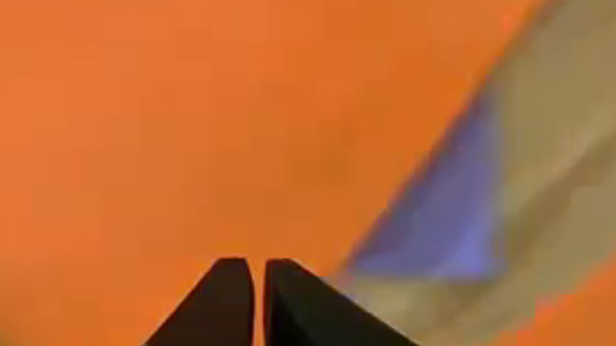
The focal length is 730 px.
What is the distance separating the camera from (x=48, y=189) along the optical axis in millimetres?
275

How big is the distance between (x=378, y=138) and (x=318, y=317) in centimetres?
21.1

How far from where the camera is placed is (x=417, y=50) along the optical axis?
287mm

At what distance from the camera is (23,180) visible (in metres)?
0.273

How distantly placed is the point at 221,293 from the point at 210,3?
0.198m

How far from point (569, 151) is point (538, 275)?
0.052 meters

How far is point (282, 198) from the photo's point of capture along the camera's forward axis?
0.292 metres

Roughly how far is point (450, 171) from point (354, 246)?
4.8cm

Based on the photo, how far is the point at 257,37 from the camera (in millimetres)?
276

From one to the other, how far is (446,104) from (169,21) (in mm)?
111

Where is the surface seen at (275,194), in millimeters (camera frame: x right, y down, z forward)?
(-14, 8, 291)

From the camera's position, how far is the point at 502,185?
30.5cm

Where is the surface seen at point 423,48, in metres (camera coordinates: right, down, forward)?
(0.042, -0.048, 0.288)

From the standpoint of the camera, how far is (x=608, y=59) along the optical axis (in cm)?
30.0

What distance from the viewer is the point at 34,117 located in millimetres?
269

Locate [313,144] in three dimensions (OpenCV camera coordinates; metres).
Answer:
(0.001, -0.011, 0.289)

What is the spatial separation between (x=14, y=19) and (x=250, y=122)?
0.322 ft

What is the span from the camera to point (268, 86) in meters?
0.281
